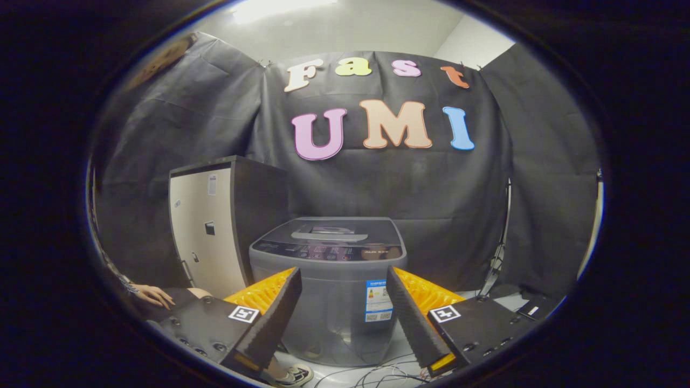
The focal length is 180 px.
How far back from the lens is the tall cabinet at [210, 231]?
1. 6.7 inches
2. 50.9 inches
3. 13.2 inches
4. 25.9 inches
3.
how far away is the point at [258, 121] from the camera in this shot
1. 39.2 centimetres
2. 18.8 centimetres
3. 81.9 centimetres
3.
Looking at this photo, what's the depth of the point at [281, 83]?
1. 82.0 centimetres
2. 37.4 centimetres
1.
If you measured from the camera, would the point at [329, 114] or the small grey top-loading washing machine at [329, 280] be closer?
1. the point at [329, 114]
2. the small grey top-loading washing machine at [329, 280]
2.
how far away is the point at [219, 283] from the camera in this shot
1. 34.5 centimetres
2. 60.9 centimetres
1.
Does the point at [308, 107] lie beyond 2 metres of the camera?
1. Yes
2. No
2.
